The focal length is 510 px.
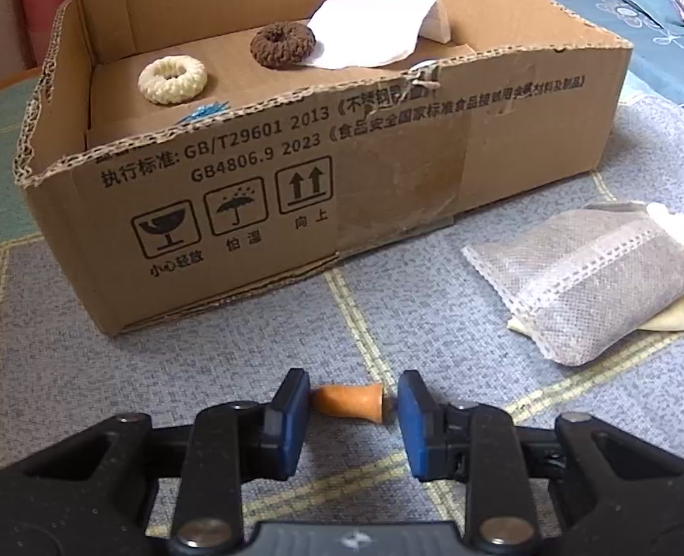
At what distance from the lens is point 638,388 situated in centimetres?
16.8

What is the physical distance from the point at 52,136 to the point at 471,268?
17.5 centimetres

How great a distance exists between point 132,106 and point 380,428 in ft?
0.754

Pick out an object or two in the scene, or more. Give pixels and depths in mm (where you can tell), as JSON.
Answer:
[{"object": "open cardboard box", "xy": [334, 183], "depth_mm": 178}, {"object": "small orange earplug", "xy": [349, 401], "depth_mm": 161}, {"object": "white cloth", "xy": [369, 32], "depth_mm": 295}, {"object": "cream ring", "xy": [172, 78]}, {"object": "brown ring", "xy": [283, 43]}]

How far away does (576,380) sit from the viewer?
0.173m

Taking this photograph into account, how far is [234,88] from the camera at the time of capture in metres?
0.285

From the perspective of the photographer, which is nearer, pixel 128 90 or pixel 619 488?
pixel 619 488

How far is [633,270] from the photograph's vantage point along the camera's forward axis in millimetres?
173

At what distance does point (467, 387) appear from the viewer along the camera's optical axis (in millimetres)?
173

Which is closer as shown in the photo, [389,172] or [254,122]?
[254,122]

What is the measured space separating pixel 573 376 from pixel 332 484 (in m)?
0.095

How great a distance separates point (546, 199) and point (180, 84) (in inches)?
8.14

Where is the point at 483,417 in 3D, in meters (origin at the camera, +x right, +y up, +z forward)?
(0.028, -0.028, 0.099)

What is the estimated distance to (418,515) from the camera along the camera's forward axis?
14.4cm

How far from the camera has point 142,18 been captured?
0.317 m

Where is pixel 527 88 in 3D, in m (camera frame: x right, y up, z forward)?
(0.073, 0.075, 0.185)

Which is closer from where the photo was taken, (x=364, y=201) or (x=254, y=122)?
(x=254, y=122)

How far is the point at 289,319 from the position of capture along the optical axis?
194 mm
